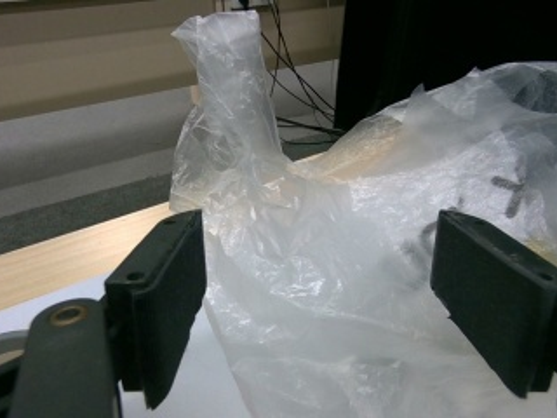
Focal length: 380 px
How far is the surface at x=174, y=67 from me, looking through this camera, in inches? About 58.5 inches from the camera.
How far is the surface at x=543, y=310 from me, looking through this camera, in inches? About 2.6 inches from the camera.
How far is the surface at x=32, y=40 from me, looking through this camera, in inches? About 48.0 inches from the camera.
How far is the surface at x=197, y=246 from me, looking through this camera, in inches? About 3.8 inches from the camera.
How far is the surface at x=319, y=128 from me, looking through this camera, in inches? About 74.5 inches from the camera.
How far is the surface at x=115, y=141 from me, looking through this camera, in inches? About 74.5 inches from the camera.
